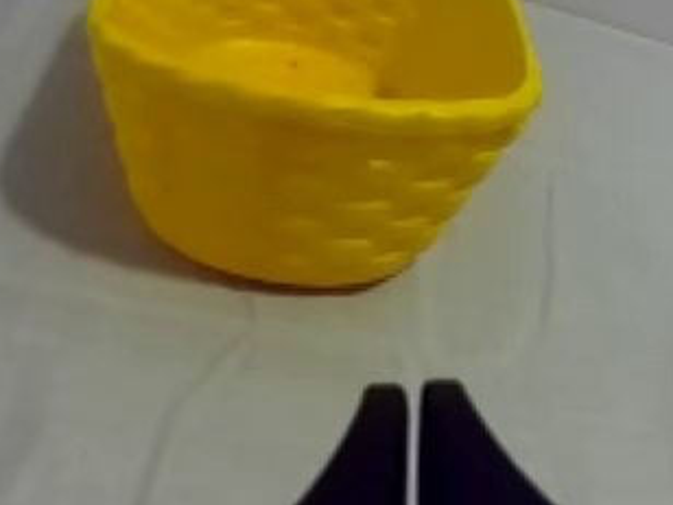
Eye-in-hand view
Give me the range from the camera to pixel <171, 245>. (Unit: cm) about 39.1 cm
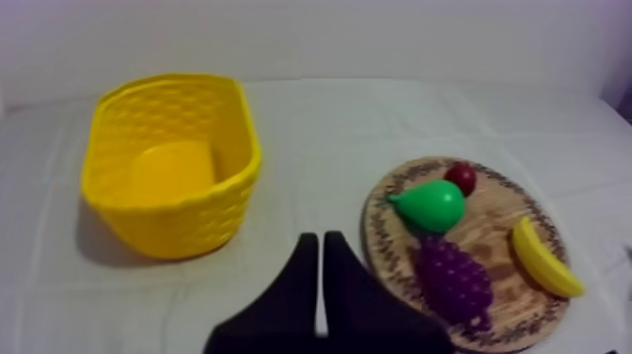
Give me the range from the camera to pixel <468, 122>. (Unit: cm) about 69.2 cm
